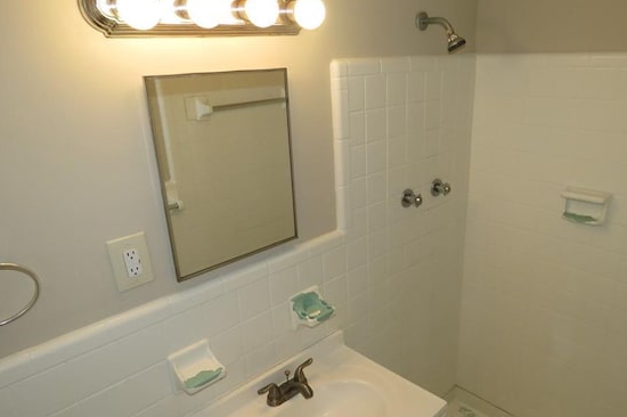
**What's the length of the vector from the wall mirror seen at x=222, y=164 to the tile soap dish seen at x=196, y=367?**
~1.6 feet

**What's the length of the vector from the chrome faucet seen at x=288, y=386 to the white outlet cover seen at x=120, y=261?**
~2.0 feet

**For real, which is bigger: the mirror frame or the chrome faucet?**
the mirror frame

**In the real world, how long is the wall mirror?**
Somewhere around 1.5 feet.

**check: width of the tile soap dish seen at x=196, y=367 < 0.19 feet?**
nope

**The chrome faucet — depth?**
Roughly 5.2 feet from the viewpoint.

